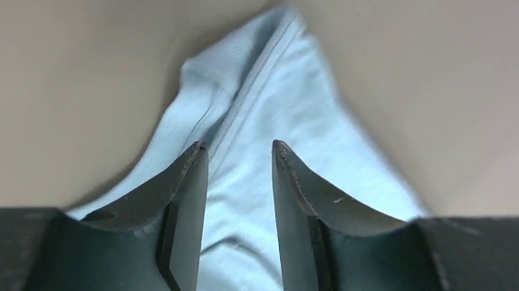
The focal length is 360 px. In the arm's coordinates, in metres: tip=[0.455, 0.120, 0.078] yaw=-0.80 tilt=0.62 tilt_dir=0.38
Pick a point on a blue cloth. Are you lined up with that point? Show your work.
Blue cloth: pixel (259, 88)
Where the gripper would land if lowered straight down: (217, 115)
Gap right in the picture ≈ 0.024 m
Gap up in the picture ≈ 0.013 m
Picture right, in the arm's axes = (cos(yaw), sin(yaw)) = (cos(-0.80), sin(-0.80)) = (0.697, -0.717)
Picture up, in the arm's axes = (-sin(yaw), cos(yaw)) = (0.717, 0.697)
Move = gap right × picture right + gap up × picture up = 0.024 × (0.697, -0.717) + 0.013 × (0.717, 0.697) = (0.026, -0.008) m
Goal = tip + move = (0.455, 0.120) + (0.026, -0.008) = (0.481, 0.112) m
Length of the move = √(0.026² + (-0.008)²) = 0.027 m
Lined up (within 0.02 m)? 0.027 ≥ 0.02, so no
